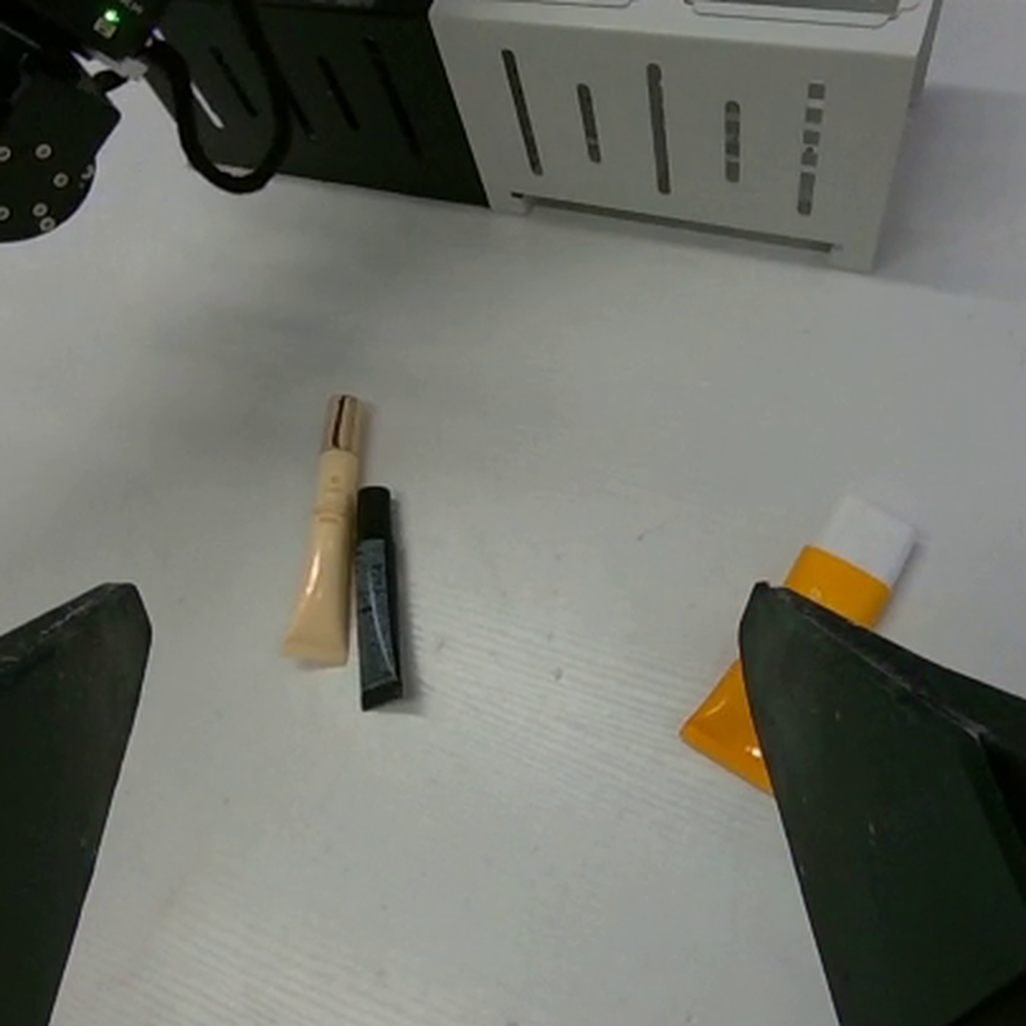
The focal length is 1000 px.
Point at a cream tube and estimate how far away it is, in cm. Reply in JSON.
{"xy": [320, 632], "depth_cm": 43.5}
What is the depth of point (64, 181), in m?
0.347
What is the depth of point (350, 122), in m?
0.493
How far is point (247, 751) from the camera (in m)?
0.432
